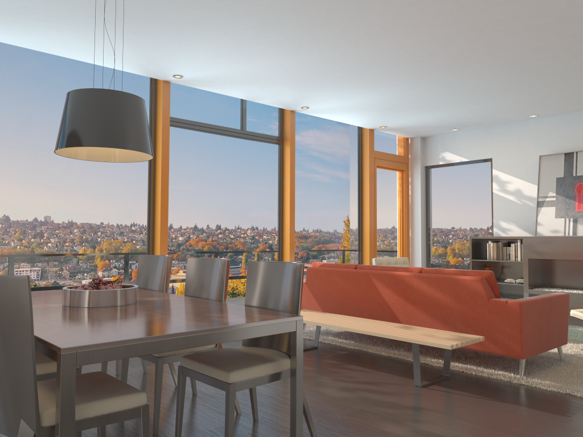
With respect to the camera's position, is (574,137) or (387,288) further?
(574,137)

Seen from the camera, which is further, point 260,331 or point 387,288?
point 387,288

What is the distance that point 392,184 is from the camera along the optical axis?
991 centimetres

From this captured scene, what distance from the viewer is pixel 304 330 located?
18.8 feet

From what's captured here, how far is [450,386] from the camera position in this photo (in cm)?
378

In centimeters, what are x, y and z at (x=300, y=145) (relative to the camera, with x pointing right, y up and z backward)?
(16, 114, -841)

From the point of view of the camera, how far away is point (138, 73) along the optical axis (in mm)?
6266

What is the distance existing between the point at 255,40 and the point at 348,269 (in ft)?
8.31

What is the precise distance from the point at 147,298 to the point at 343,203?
6.12 meters

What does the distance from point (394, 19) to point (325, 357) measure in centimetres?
321

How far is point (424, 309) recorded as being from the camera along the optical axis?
175 inches

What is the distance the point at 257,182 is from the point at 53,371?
541 centimetres

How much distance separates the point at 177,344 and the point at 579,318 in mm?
4320

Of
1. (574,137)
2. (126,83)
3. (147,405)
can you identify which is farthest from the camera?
(574,137)

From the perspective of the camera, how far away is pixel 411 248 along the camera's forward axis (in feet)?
33.1

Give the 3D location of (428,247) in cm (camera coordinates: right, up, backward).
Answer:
(271, -66, -999)

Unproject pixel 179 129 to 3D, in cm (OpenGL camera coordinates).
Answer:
(-153, 115, -688)

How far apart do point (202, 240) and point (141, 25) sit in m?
3.12

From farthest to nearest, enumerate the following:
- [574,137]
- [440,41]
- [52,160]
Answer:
1. [574,137]
2. [52,160]
3. [440,41]

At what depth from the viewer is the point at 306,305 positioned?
5590 mm

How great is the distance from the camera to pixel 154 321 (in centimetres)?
235

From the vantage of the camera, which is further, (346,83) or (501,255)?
(501,255)

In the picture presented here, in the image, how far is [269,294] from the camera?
298 cm
